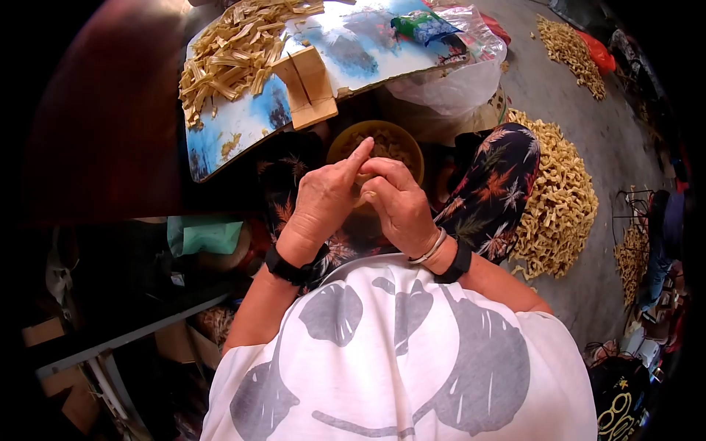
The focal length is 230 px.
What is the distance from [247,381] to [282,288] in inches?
4.98

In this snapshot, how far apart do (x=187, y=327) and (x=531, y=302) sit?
89.2 cm

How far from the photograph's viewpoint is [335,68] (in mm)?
303

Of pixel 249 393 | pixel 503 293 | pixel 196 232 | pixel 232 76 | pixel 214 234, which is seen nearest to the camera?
pixel 249 393

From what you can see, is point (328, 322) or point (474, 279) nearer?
point (328, 322)

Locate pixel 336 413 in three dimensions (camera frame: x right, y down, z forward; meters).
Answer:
(-0.012, 0.122, 0.124)

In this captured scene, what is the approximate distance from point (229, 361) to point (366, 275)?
206mm

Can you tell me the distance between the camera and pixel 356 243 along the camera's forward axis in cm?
46.8

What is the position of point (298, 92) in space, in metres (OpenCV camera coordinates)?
(-0.087, -0.241, 0.305)

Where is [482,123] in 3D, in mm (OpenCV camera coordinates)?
(381, -344, 521)

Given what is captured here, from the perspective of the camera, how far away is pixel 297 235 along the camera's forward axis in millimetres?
271

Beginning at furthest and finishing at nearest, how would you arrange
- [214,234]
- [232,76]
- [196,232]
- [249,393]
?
[214,234] → [196,232] → [232,76] → [249,393]

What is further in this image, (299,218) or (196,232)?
(196,232)

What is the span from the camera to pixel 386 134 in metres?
0.559

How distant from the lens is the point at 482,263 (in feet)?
0.904

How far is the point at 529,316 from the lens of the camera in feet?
0.695

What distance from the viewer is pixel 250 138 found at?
0.340m

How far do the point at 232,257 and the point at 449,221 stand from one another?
29.22 inches

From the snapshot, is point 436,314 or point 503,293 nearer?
point 436,314

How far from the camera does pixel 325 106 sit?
0.989 ft

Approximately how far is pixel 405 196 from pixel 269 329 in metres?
0.240

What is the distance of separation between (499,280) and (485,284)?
2.4 centimetres

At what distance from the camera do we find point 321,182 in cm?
26.4
